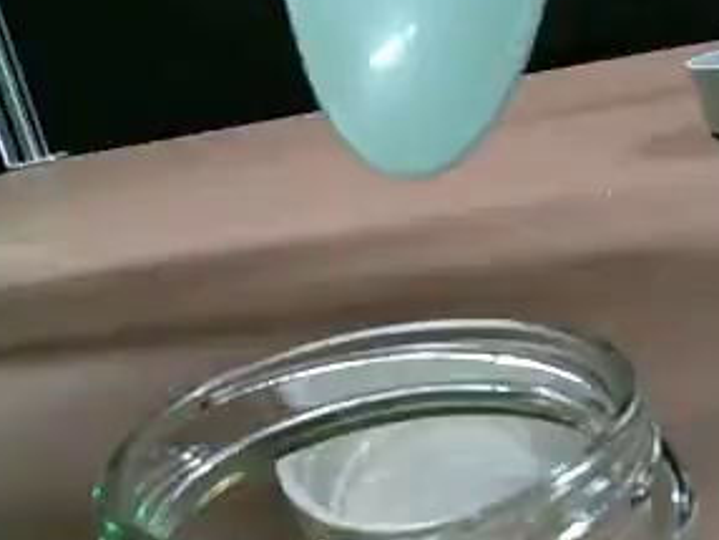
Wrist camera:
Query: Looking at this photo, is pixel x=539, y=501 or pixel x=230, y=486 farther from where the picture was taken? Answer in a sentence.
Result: That's pixel x=230, y=486.
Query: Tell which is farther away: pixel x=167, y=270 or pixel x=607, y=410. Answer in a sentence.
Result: Pixel x=167, y=270 is deeper.
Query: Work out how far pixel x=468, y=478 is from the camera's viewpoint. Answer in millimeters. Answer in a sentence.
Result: It's about 159 millimetres away.
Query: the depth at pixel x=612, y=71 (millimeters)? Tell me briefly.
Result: 1105 millimetres or so.
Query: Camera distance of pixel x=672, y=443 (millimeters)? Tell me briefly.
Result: Roughly 248 millimetres.
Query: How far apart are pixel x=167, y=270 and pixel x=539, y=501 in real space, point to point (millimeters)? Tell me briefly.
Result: roughly 487 millimetres
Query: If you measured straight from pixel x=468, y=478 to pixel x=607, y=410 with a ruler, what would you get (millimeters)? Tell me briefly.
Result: 27 millimetres
